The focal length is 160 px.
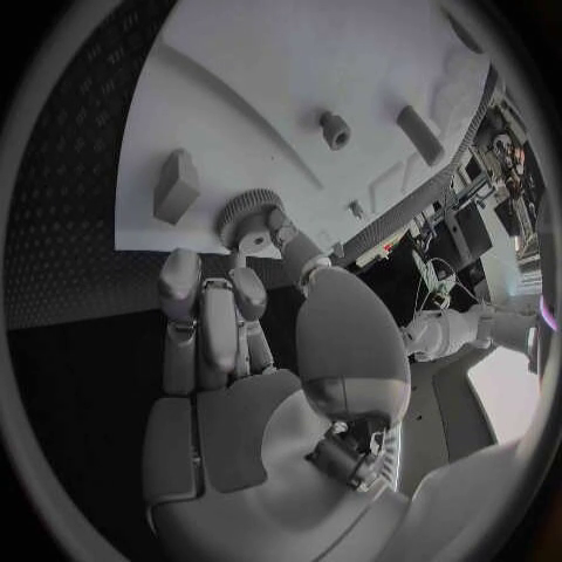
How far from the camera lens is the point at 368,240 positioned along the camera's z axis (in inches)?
18.40

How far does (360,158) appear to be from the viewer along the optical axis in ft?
0.374

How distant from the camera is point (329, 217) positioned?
0.200m

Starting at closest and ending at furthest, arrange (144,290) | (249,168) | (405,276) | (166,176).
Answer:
(166,176) → (249,168) → (144,290) → (405,276)

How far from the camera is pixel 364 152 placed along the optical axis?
0.108 meters

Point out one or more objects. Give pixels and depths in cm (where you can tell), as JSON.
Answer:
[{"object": "gear", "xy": [247, 216], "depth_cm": 11.9}, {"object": "board", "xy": [269, 70]}, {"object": "small peg", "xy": [335, 130], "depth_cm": 5.9}, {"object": "block", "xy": [176, 186], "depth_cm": 5.2}]

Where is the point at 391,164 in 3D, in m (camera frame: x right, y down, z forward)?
(0.137, -0.112, 0.139)

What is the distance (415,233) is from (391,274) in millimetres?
830

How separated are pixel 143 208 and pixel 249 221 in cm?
7.8

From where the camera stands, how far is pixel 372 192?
0.176 metres

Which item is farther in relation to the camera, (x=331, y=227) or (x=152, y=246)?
(x=331, y=227)

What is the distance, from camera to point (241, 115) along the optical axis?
0.061 metres

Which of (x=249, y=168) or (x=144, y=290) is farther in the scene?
(x=144, y=290)

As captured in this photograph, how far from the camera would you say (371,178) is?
0.502 feet

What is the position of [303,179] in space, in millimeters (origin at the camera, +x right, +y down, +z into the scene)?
(23, -68, 121)

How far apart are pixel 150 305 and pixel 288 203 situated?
0.695 feet

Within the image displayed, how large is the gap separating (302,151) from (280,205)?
4.6 cm

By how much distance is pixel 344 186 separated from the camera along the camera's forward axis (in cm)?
15.0
